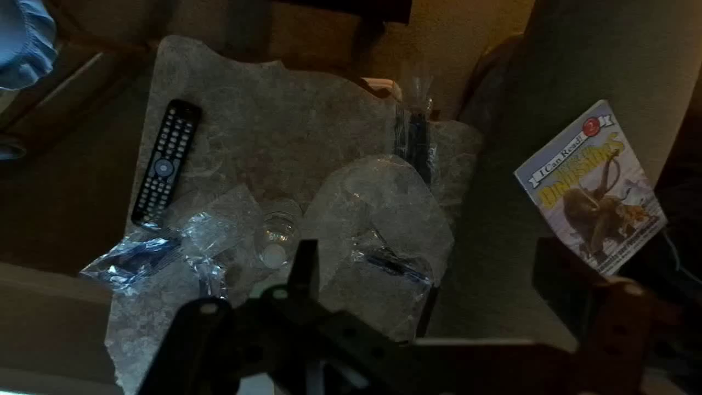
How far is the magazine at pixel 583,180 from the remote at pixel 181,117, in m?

About 0.584 metres.

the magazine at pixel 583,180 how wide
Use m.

About 0.152 metres.

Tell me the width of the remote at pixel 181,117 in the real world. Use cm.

About 4.5 centimetres.

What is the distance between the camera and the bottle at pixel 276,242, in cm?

About 50.4 centimetres.

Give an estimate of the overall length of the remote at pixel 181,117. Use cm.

About 20.5 centimetres.

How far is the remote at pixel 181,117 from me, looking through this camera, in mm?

About 599 millimetres.

